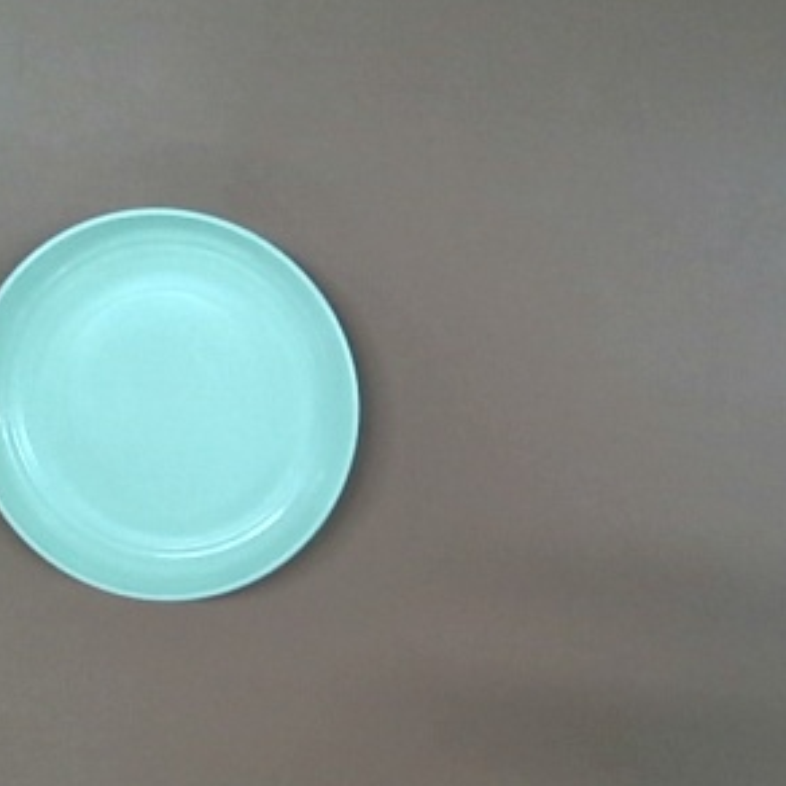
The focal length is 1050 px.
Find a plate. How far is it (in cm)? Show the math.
Position in the image: (162, 372)
Opposite edges: (162, 211), (162, 598)
Size in the image = 598 - 211 = 387 px
Actual size ≈ 19.9 cm
Depth = focal length × actual size / size in the image = 1050 × 19.9 / 387 = 54.0 cm
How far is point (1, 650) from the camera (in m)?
0.58
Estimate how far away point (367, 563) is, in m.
0.57
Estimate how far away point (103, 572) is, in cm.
55.4
